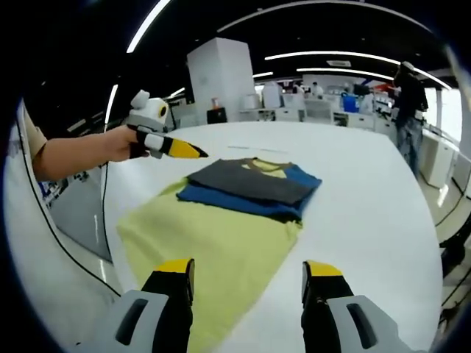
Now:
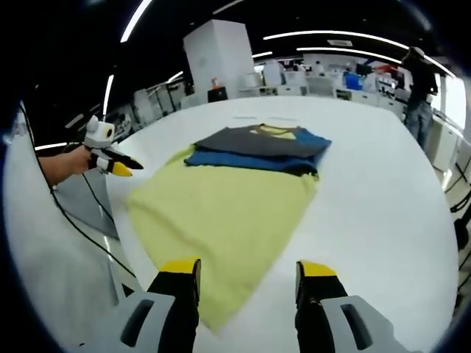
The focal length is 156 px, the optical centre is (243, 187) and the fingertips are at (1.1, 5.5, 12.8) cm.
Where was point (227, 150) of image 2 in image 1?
[218, 187]
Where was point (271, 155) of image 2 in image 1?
[259, 198]
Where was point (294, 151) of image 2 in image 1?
[282, 194]
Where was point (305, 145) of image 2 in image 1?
[294, 186]
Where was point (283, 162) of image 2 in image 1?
[270, 206]
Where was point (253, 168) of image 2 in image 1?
[240, 210]
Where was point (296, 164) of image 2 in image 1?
[282, 210]
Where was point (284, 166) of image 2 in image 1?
[270, 211]
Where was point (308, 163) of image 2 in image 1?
[294, 211]
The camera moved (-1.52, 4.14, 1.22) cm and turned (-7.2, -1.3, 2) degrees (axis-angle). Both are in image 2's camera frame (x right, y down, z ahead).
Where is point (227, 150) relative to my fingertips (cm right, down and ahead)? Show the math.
In image 1: (218, 187)
Lens distortion: too large to triangulate
Estimated depth ~ 34.1 cm
Right of the camera ~ -3.5 cm
Down from the camera ~ -8.4 cm
Offset = (right, down, depth) - fingertips = (-3.5, -8.4, 34.1) - (1.1, 5.5, 12.8) = (-4.6, -13.9, 21.3) cm
Is that point where the fingertips would close? no
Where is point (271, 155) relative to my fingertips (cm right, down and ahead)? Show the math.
In image 1: (259, 198)
Lens distortion: small
Corrected for the turn = (259, 198) rotated by (7.2, 1.3, -2) degrees = (263, 178)
Parallax in y = 178 - 155 = 23 px
Pixels from centre = 178 - 187 = -9 px
Depth = (focal length * move down - pixels from centre * move ahead) / parallax = (156 * 4.14 - (-9) * 1.22) / 23 = (645.84 - (-10.98)) / 23 = 656.82 / 23 = 28.6 cm
Right of the camera ~ 5.3 cm
Down from the camera ~ -6.1 cm
Offset = (right, down, depth) - fingertips = (5.3, -6.1, 28.6) - (1.1, 5.5, 12.8) = (4.2, -11.6, 15.8) cm
Is that point where the fingertips would close? no
